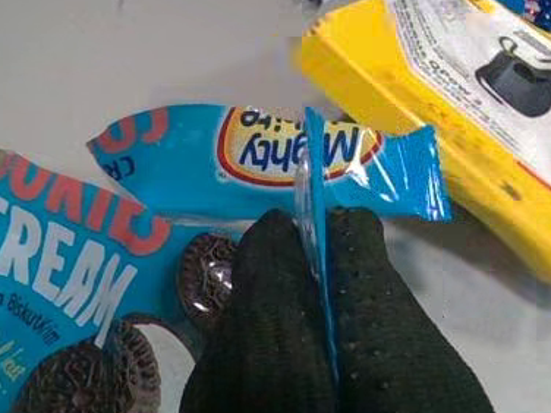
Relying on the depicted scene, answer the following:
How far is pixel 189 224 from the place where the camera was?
16.2cm

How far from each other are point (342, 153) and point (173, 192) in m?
0.050

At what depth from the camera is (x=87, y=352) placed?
137 millimetres

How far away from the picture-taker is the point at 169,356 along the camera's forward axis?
136 mm

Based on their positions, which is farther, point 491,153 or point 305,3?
point 305,3

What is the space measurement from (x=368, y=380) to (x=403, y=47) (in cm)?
16.4

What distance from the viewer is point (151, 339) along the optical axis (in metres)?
0.139

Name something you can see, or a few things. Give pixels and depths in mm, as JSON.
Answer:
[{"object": "yellow box", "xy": [490, 129], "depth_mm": 202}, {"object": "wrapper", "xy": [8, 290], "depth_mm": 145}]

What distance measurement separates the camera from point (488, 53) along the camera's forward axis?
0.776 feet

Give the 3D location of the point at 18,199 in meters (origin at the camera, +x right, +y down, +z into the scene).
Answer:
(-0.069, -0.002, 0.157)

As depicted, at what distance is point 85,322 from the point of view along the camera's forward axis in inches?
5.66

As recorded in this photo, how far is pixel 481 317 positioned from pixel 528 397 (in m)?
0.026

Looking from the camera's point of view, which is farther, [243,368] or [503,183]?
[503,183]

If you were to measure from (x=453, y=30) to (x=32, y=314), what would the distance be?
18.4 cm

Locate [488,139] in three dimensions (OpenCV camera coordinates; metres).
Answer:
(0.070, -0.022, 0.198)

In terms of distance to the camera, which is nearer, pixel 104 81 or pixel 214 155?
pixel 214 155

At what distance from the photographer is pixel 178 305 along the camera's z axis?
14.5 centimetres

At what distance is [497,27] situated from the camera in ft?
0.829
